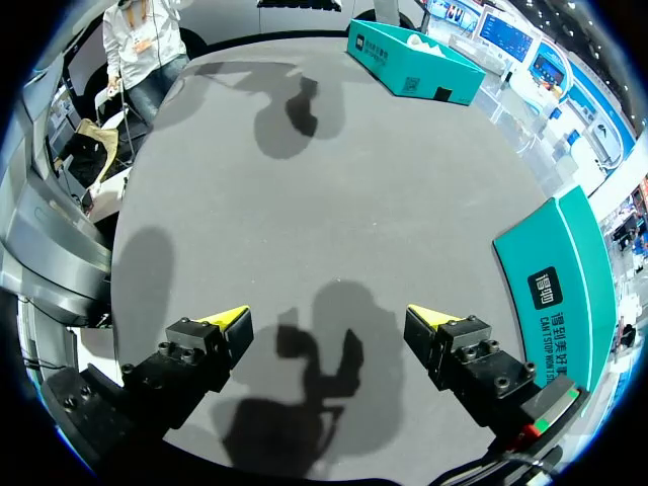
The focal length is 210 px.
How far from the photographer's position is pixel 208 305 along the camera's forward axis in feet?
0.707

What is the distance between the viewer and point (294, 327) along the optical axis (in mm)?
215

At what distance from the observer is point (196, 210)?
0.266 metres

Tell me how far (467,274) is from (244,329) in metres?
0.287

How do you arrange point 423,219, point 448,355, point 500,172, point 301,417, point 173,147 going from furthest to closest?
point 500,172 → point 173,147 → point 423,219 → point 301,417 → point 448,355

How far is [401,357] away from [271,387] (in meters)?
0.149

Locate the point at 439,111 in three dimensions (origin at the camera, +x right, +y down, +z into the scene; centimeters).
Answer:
(28.9, -31.0, 42.5)

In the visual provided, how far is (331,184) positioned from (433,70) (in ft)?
1.385

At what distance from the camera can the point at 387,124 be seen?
372mm

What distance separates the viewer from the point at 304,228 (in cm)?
26.6

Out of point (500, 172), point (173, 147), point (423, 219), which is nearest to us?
point (423, 219)

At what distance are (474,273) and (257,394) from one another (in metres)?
0.321

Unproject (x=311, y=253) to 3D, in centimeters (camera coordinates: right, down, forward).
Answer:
(-1.7, 2.3, 25.2)

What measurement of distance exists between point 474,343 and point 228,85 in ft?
2.114

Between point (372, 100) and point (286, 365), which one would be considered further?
point (372, 100)

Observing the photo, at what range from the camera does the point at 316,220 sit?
0.891ft

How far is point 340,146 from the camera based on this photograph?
0.332m

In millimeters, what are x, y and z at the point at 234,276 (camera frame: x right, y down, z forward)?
(-108, 51, 233)

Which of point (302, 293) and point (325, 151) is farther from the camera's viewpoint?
point (325, 151)

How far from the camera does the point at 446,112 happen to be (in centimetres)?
42.9

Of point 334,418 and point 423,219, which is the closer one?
point 334,418

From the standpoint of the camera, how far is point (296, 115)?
36.2cm

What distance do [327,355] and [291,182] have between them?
0.227 m
